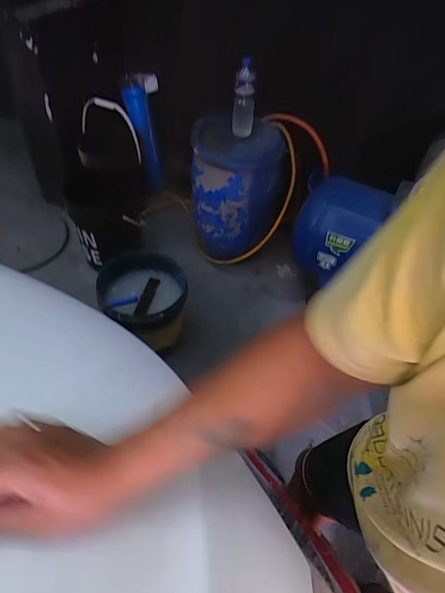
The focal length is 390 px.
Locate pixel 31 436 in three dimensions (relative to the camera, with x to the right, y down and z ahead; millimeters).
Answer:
(-182, 133, 371)

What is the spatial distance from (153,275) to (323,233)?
2.170ft

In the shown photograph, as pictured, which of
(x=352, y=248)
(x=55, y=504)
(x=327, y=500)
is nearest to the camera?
(x=55, y=504)

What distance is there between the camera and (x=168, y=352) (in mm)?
1489

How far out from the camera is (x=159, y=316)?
129.7 cm

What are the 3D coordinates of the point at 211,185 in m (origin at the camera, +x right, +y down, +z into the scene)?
(-0.043, -0.427, 1.509)

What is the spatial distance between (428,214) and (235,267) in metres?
1.558

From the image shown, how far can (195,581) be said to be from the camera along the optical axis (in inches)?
16.33

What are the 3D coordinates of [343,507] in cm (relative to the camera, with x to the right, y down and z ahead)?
(23.6, 41.2, 76.2)

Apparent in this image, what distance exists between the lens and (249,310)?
1.635 m

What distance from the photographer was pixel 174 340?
151.4 cm

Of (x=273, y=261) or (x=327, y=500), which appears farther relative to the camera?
(x=273, y=261)

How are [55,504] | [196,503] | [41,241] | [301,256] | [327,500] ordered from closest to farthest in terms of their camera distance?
1. [55,504]
2. [196,503]
3. [327,500]
4. [301,256]
5. [41,241]

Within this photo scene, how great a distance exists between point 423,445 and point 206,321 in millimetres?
1235

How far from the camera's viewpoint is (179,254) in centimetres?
177.5

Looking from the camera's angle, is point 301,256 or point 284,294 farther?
point 284,294

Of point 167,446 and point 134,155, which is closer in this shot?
point 167,446

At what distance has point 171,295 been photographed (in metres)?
1.340

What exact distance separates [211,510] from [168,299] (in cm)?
91.7

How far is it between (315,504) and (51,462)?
611 millimetres

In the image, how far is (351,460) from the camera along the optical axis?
0.631 metres

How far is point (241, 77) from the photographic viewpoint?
144.9 cm
